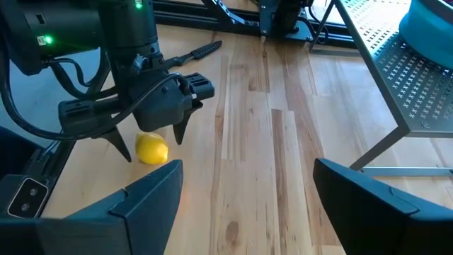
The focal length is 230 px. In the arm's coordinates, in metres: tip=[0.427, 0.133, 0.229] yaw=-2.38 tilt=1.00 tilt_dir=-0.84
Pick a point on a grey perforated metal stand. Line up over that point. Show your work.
Grey perforated metal stand: at (414, 81)
Where the gripper would land: (229, 249)
Offset right in the picture ≈ 0.249 m
Offset up in the picture ≈ 0.190 m
Picture right, in the arm's axes = (cos(yaw), sin(yaw)) = (cos(-2.38), sin(-2.38)) = (-0.724, -0.690)
Picture up, in the arm's axes = (-sin(yaw), cos(yaw)) = (0.690, -0.724)
Move = offset right · picture right + offset up · picture up = 0.249 · (-0.724, -0.690) + 0.190 · (0.690, -0.724) = (-0.049, -0.309) m
New position = tip + move = (0.427, 0.133) + (-0.049, -0.309) = (0.378, -0.176) m
Length of the move = √((-0.049)² + (-0.309)²) = 0.313 m
Already lined up (within 0.02 m)? 0.313 ≥ 0.02, so no
